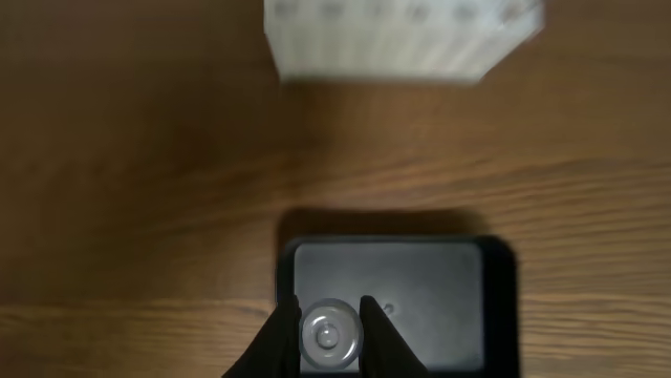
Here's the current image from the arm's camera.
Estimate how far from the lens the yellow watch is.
I can't answer that: there isn't a yellow watch in the photo.

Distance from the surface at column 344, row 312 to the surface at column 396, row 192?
~22.9 cm

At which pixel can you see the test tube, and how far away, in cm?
column 329, row 336, 8.2 cm

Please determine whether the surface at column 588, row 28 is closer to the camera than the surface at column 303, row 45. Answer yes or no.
no

